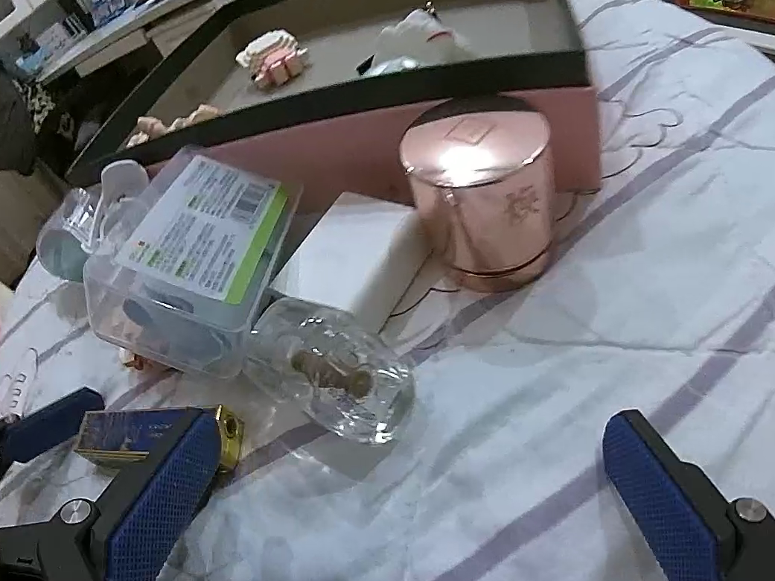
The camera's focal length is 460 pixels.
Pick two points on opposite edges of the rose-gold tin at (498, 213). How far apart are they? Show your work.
True span ≈ 6.5 cm
Edges: (460, 99), (522, 285)
Apparent span = √((522 - 460)² + (285 - 99)²) = 196 px
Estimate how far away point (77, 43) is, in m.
1.55
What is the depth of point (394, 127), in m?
0.16
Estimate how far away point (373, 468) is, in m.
0.13
